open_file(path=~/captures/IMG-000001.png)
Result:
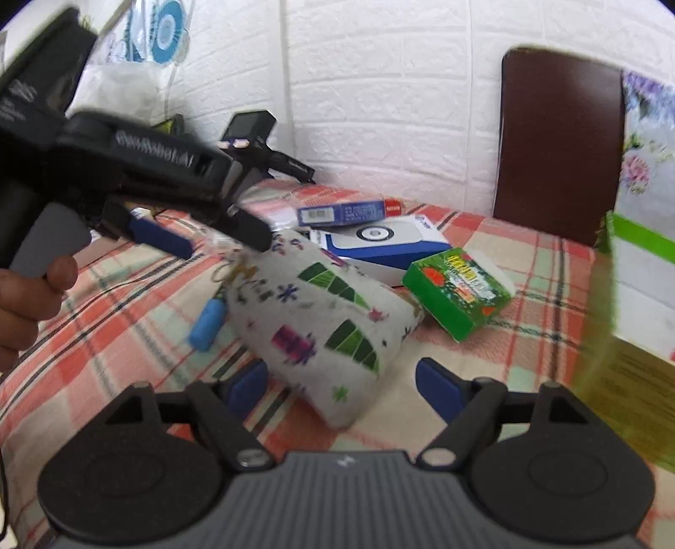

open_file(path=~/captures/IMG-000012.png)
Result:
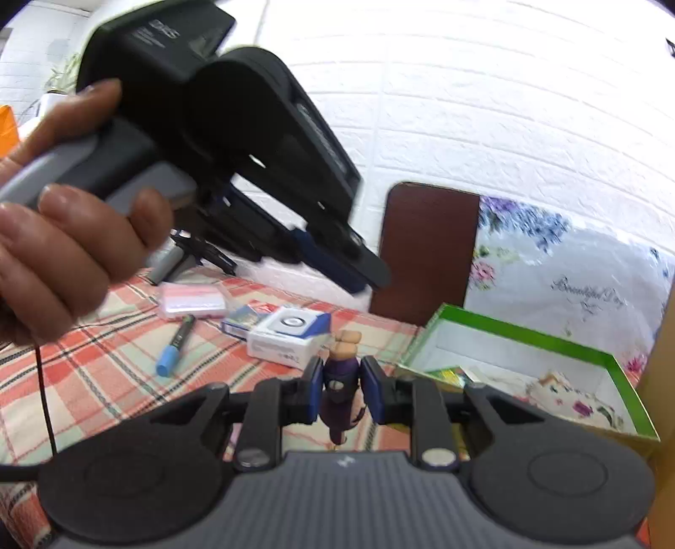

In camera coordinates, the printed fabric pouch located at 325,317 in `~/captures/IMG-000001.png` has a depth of 15 cm.
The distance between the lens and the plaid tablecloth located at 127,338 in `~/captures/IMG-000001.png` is 21 cm.
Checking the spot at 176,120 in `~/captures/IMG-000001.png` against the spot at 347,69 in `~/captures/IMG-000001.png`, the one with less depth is the spot at 347,69 in `~/captures/IMG-000001.png`.
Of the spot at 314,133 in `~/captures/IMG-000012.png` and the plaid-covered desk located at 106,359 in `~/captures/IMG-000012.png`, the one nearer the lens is the spot at 314,133 in `~/captures/IMG-000012.png`.
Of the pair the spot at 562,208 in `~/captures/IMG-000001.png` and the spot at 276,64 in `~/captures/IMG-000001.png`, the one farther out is the spot at 276,64 in `~/captures/IMG-000001.png`.
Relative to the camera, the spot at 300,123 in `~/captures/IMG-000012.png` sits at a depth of 10 cm.
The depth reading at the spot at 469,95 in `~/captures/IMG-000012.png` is 45 cm.
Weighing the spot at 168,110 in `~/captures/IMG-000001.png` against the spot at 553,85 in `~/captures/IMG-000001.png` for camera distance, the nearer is the spot at 553,85 in `~/captures/IMG-000001.png`.
